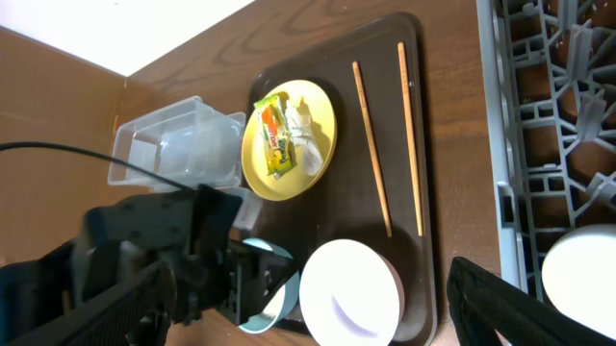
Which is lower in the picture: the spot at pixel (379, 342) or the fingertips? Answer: the spot at pixel (379, 342)
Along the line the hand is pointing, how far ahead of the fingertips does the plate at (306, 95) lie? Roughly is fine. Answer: 40 centimetres
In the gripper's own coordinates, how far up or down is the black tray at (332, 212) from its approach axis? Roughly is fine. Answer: down by 15 centimetres
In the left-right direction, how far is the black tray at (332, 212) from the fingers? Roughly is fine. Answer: right by 3 centimetres
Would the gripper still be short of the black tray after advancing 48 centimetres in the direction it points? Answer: nope
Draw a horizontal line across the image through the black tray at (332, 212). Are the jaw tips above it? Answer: nope
